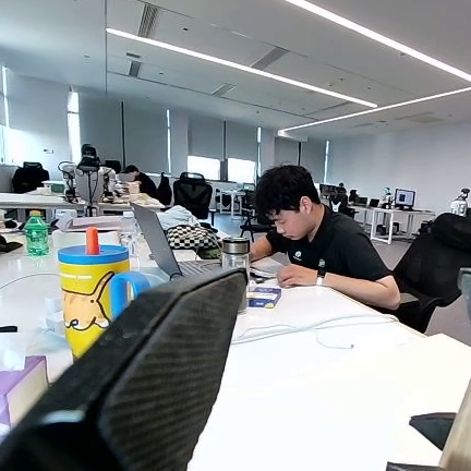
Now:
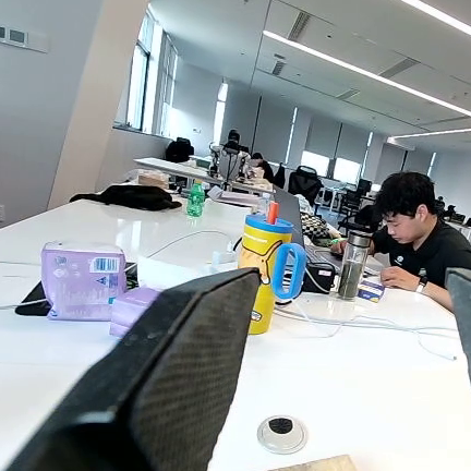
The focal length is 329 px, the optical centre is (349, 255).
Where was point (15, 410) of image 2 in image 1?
out of view
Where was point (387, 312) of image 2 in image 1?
[284, 315]
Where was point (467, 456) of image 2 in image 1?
[360, 452]
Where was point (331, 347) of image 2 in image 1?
hidden
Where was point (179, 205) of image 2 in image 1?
[18, 246]
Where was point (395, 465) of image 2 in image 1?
out of view
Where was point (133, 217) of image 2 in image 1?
out of view
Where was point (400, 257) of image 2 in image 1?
[298, 253]
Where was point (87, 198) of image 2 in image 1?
out of view
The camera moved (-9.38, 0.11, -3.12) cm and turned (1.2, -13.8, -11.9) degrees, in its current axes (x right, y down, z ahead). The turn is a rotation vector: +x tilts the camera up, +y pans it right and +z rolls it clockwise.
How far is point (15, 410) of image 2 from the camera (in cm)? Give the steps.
Match in image 1: out of view, so can't triangulate
Estimated depth ≈ 32.8 cm
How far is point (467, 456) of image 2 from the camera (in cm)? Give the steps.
Match in image 1: (360, 452)
Lens distortion: small
With the camera's turn undone = (360, 452) rotated by (-1.2, 13.8, 11.9) degrees = (398, 472)
Shift in x = 398 - 467 = -69 px
Pixels from centre = 398 - 349 = 49 px
Depth = (focal length × move right - pixels from centre × move ahead) / shift = (329 × (-9.38) - 49 × (-3.12)) / (-69) = (-3086.02 - (-152.88)) / (-69) = -2933.14 / (-69) = 42.5 cm
